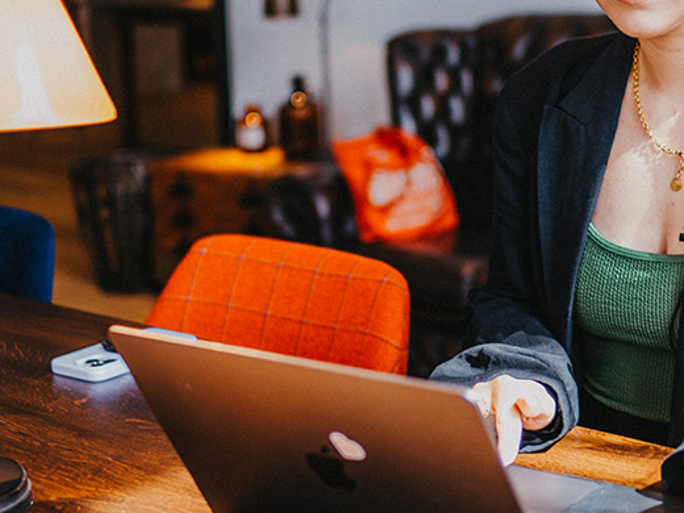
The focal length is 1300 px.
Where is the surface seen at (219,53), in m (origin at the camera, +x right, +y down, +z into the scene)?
(-0.49, -0.81, 5.19)

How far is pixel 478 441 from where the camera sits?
0.86m

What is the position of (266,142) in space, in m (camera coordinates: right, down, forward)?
(-0.27, -0.41, 4.63)

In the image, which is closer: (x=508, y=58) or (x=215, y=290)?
(x=215, y=290)

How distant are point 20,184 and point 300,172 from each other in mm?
3418

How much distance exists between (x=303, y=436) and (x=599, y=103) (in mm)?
758

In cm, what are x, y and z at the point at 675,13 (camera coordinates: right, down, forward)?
(35, -25, 133)

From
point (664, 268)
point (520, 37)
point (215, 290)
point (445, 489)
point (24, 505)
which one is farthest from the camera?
point (520, 37)

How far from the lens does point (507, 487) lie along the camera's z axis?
87cm

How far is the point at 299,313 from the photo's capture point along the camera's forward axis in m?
1.72

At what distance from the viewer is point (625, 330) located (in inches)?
59.8

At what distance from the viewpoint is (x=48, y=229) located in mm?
2114

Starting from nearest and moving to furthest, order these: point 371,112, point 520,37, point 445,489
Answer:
1. point 445,489
2. point 520,37
3. point 371,112

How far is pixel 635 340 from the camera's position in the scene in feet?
5.00

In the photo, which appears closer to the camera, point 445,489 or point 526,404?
point 445,489

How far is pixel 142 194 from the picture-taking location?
4.69m

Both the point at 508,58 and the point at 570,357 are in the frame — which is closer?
the point at 570,357

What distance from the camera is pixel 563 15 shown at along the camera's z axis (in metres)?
4.01

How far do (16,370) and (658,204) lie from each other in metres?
0.82

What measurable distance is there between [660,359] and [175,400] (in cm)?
69

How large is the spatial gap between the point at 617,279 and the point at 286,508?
59 centimetres

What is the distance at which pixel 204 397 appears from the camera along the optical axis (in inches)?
40.0

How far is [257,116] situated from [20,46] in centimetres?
347
